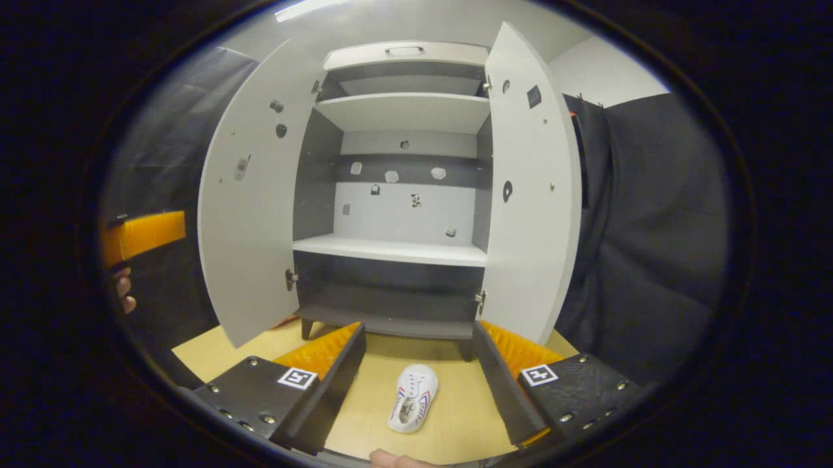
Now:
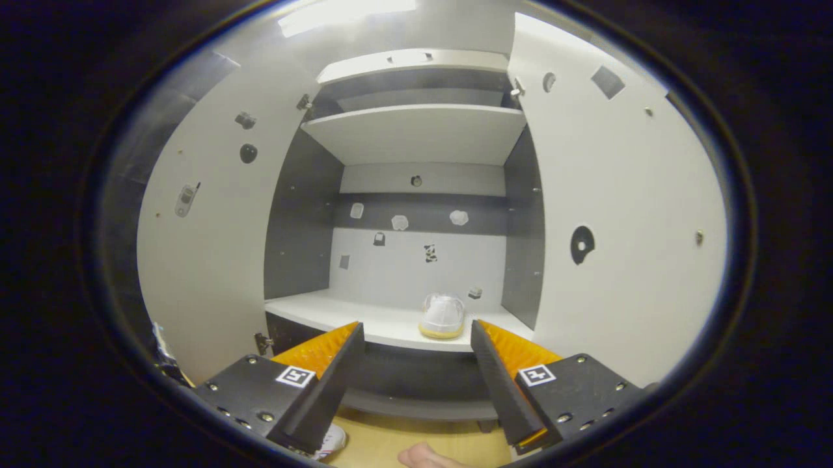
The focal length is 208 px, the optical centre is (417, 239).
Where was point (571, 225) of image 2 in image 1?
[504, 180]
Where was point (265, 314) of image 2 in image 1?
[293, 253]
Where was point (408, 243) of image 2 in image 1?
[398, 192]
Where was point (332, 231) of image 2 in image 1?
[335, 185]
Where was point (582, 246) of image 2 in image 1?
[507, 192]
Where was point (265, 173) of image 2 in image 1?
[293, 144]
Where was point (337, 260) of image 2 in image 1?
[340, 208]
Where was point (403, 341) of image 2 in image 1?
[400, 255]
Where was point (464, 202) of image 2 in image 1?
[443, 161]
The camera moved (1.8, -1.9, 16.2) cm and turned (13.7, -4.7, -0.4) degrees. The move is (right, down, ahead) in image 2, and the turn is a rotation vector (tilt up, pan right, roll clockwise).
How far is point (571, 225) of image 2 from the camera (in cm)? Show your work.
In image 1: (504, 180)
Lens distortion: too large to triangulate
Depth by eye ~ 18.0 cm
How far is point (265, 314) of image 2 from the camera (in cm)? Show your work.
In image 1: (293, 253)
Lens distortion: too large to triangulate
Depth by eye ~ 29.4 cm
